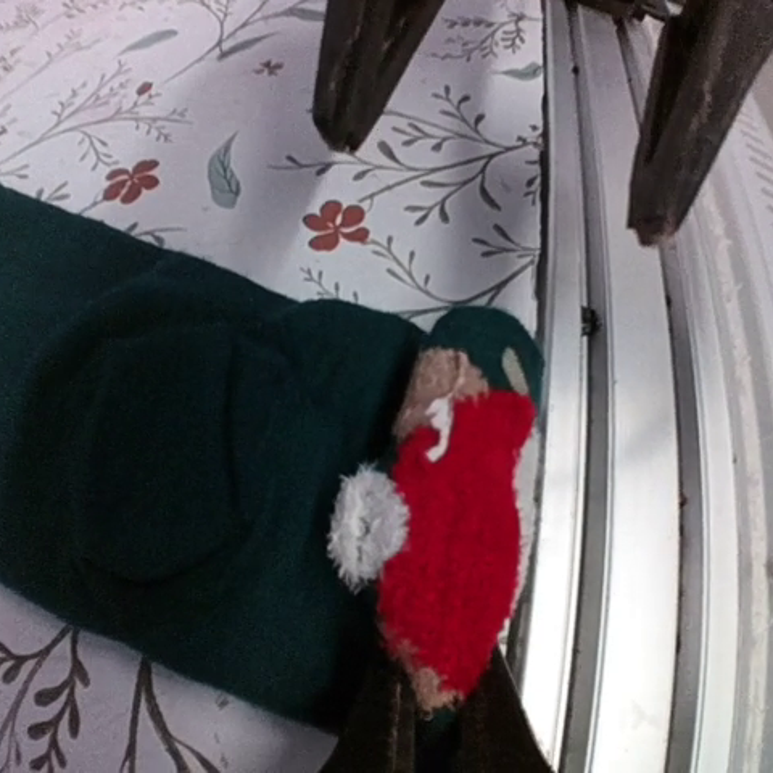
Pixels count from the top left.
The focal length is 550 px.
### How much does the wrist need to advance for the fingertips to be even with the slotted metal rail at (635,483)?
I'd say 4.2 cm.

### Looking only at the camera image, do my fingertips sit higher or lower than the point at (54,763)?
The fingertips are higher in the camera image.

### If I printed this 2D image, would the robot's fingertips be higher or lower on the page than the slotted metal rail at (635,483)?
The robot's fingertips are lower in the 2D image.

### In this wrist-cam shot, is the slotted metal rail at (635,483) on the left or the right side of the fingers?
The slotted metal rail at (635,483)? right.

